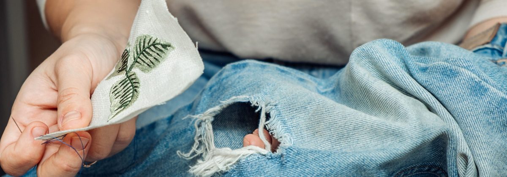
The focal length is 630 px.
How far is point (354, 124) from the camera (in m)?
0.446
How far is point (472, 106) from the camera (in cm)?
43.7
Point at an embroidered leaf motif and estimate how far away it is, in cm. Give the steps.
Location: (137, 60)
Endpoints: (107, 119), (156, 38)
Span in pixels = √((156 − 107)² + (119 − 38)²) = 95 px
Physical span ≈ 7.0 cm
Depth = focal length × physical span ÷ span in pixels = 630 × 7.0 ÷ 95 = 46.4 cm
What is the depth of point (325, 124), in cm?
45.2
